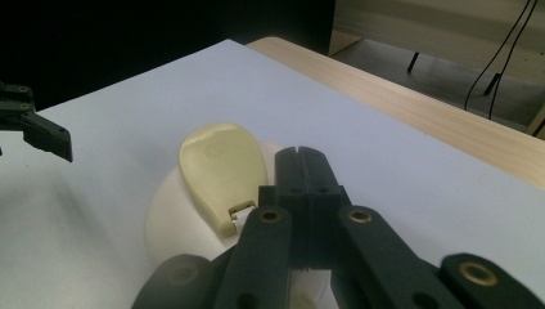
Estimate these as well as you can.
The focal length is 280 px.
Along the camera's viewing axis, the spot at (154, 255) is 4.0 in out.
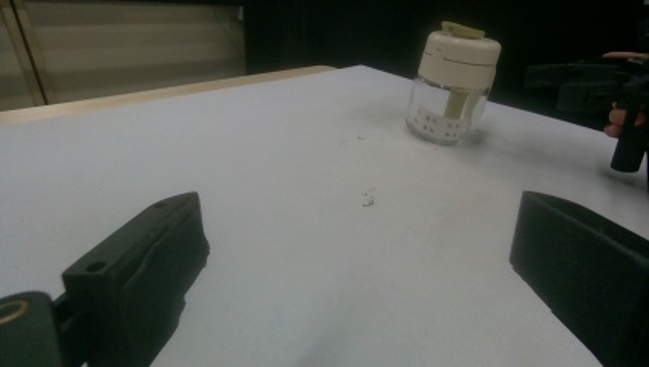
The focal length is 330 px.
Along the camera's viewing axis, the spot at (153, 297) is 2.6 in out.
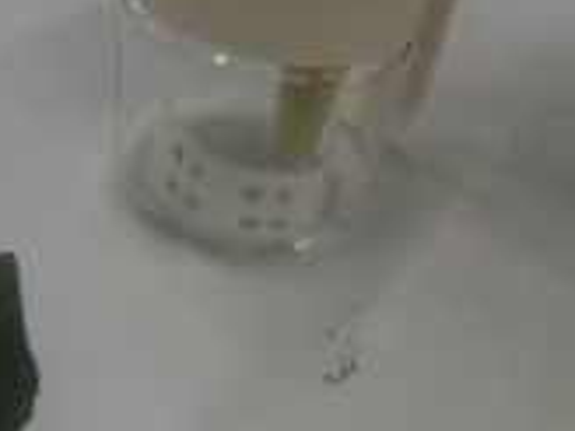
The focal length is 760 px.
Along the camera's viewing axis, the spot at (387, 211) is 10.6 in out.
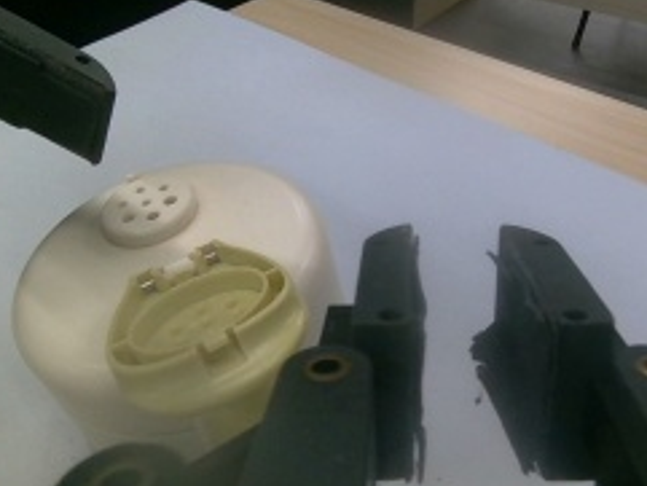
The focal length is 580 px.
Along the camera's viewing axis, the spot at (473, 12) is 81.0 in out.
